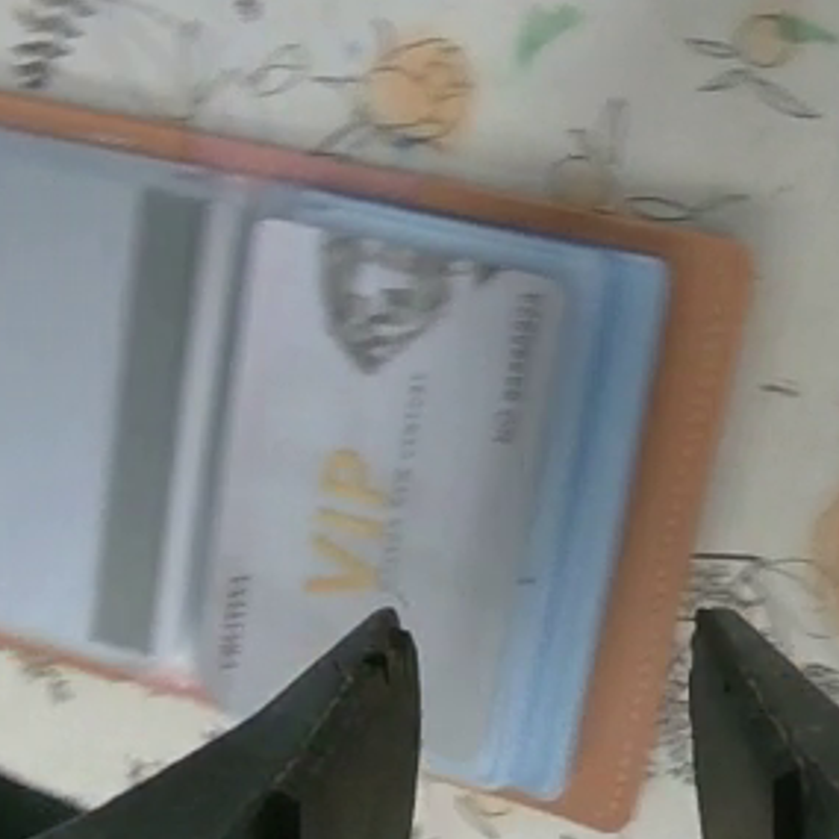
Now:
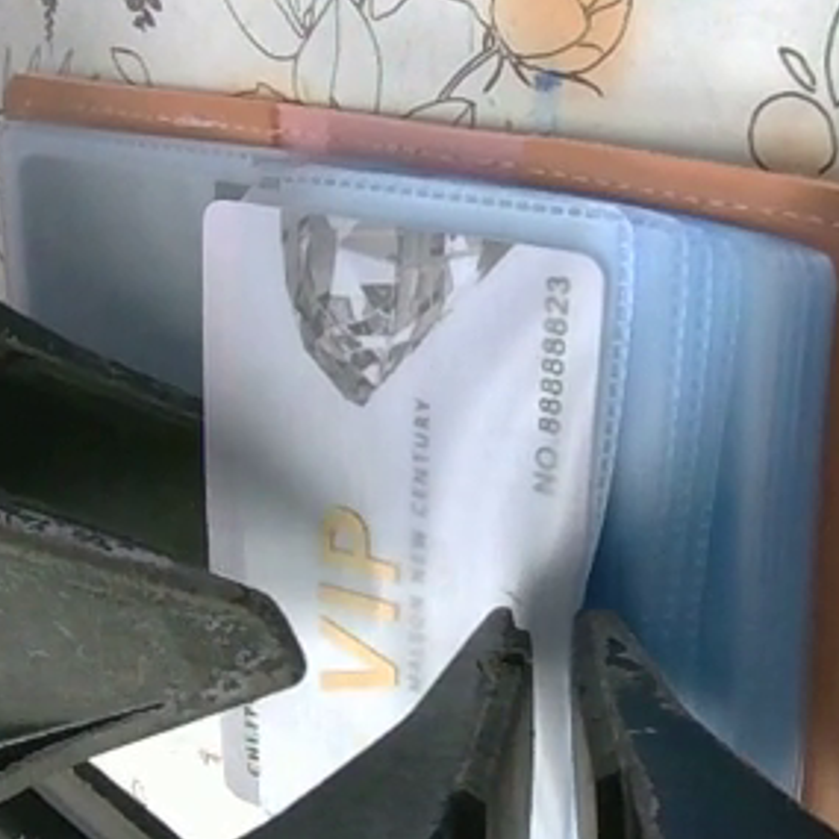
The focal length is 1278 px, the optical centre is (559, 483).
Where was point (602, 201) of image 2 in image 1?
[455, 221]
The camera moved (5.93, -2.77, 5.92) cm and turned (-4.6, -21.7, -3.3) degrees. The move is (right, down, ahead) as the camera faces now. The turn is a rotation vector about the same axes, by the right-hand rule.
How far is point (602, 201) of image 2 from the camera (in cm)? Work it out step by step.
Same point in image 1: (455, 221)
Lens distortion: small
Without the rotation = (455, 221) rotated by (4.6, 21.7, 3.3) degrees = (974, 105)
Shift in x = 974 − 602 = 372 px
Pixels from centre = 974 − 559 = 415 px
Depth = (focal length × move right − pixels from centre × move ahead) / shift = (1278 × 5.93 − 415 × 5.92) / 372 = (7578.54 − 2456.8) / 372 = 5121.74 / 372 = 13.8 cm
